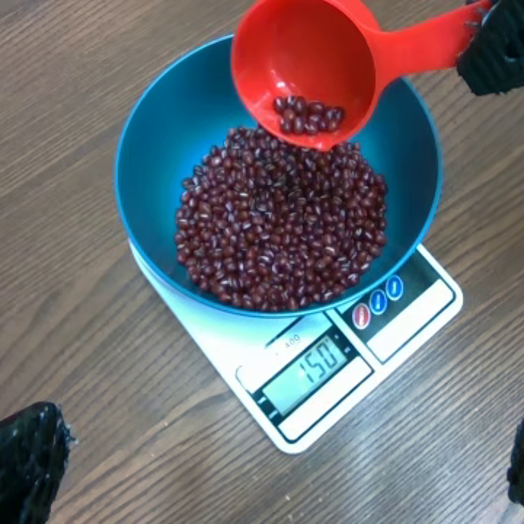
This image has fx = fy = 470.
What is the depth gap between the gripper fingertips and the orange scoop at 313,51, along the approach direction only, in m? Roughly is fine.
0.14 metres
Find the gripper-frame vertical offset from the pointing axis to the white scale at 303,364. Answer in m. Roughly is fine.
0.11 metres down
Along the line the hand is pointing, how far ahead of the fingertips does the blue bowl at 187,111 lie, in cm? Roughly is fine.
23 centimetres
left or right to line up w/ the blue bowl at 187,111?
left
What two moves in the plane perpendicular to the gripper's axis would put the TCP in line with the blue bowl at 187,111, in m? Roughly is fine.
0.07 metres left, then 0.03 metres up
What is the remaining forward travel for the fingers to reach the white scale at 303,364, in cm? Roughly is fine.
16 centimetres
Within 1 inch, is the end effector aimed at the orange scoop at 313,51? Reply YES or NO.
NO
